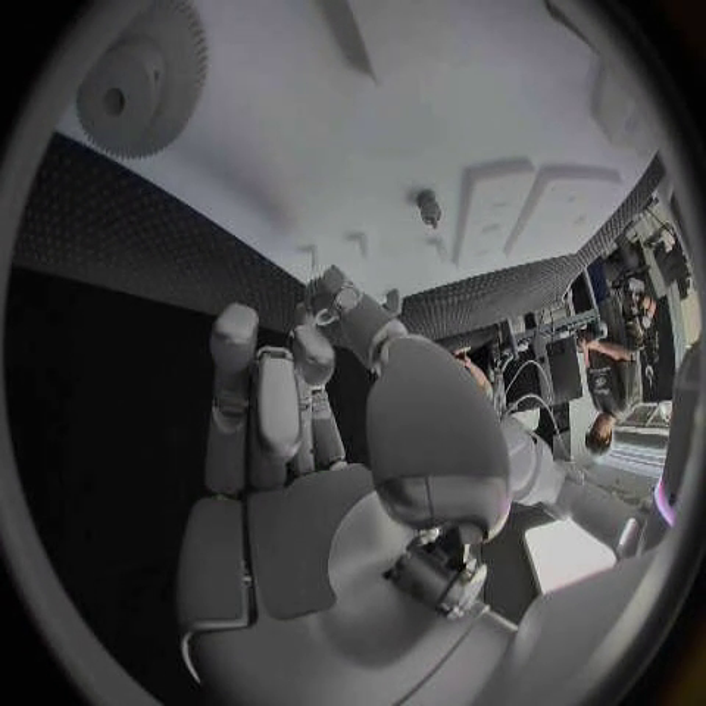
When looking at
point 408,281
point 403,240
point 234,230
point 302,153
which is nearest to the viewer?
point 302,153

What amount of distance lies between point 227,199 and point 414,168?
0.114 m

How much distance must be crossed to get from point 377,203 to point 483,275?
0.218m

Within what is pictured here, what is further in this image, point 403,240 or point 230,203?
point 403,240

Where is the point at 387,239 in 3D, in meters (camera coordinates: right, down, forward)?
(0.034, -0.078, 0.159)

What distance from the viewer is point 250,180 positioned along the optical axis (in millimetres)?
88

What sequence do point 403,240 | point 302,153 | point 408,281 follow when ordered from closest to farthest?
point 302,153 < point 403,240 < point 408,281

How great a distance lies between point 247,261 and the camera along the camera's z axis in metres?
0.157

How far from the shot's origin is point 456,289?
281mm

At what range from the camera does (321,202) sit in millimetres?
115

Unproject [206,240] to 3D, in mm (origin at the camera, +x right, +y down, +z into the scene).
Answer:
(-108, -69, 120)

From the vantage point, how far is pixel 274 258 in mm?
158

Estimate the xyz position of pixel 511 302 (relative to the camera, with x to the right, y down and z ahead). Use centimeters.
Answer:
(38.5, -9.4, 36.8)

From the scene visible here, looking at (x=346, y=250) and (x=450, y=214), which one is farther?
(x=346, y=250)

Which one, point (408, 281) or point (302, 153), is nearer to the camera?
point (302, 153)

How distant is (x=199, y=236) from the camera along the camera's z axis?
11.4 cm

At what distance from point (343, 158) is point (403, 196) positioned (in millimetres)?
50

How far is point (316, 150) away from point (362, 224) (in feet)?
0.209

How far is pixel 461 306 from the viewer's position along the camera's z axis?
1.189ft

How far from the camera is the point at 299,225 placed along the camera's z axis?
0.427 feet

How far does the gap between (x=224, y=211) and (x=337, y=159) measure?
0.076 meters

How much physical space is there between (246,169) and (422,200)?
111 mm

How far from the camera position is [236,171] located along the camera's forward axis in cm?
8.0
